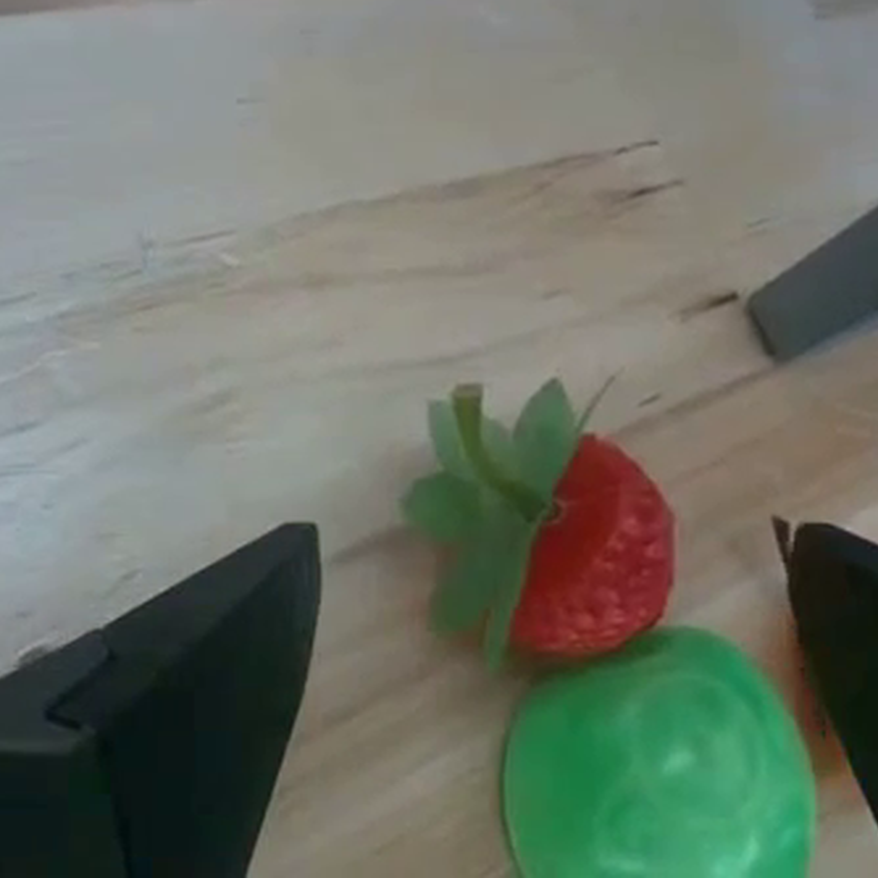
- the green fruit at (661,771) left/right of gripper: Right.
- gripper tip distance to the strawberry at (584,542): 0.005 m.
